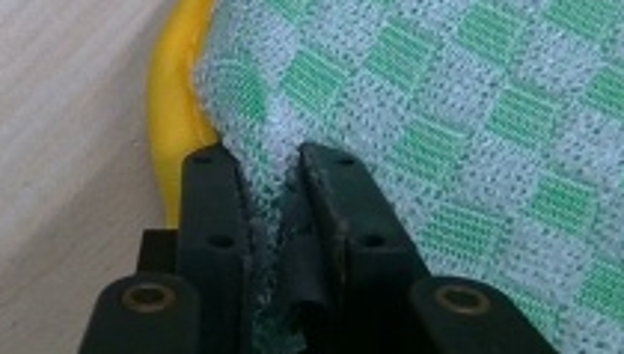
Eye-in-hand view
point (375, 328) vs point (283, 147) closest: Point (375, 328)
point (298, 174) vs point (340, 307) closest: Point (340, 307)
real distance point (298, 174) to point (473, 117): 3.8 cm
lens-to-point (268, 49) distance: 10.7 cm
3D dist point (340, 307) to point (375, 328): 0.5 cm
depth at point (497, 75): 12.7 cm
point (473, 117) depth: 12.3 cm
